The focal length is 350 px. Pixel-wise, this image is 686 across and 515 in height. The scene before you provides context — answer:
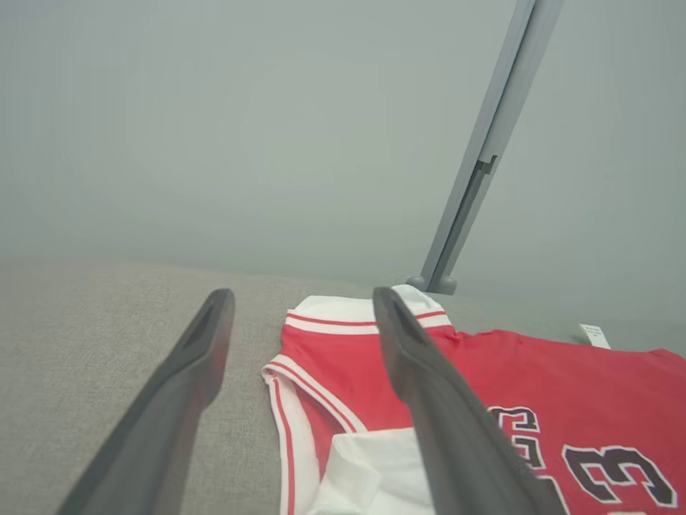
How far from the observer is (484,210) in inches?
28.92

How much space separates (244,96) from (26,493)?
562mm

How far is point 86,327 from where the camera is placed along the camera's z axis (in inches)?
10.65

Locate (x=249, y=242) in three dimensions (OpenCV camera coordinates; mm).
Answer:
(-185, -31, 678)

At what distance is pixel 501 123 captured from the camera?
66.4 cm

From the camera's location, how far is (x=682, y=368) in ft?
1.175

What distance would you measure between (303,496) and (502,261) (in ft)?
2.374

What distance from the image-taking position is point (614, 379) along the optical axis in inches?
13.24

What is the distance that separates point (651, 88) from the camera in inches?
26.11

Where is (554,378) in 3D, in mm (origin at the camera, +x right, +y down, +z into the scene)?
(189, 108, 322)

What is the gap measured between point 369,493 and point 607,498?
0.554ft

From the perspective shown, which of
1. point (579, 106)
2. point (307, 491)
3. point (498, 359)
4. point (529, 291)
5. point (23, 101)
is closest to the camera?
point (307, 491)

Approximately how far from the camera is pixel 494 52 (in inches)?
23.70

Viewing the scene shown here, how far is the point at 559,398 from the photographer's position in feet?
0.988

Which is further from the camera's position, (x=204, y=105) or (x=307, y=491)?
(x=204, y=105)

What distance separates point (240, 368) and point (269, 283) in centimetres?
13.8

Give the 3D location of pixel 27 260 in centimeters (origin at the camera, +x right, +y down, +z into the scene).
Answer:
(-34.9, 0.2, 35.0)

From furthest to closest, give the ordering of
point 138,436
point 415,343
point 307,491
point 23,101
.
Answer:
1. point 23,101
2. point 307,491
3. point 415,343
4. point 138,436

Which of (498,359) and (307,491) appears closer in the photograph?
(307,491)

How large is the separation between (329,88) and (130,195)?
0.395 m

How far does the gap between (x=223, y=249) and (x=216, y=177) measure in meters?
0.143

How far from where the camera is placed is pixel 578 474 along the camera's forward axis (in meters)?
0.238

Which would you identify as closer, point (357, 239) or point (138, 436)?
point (138, 436)
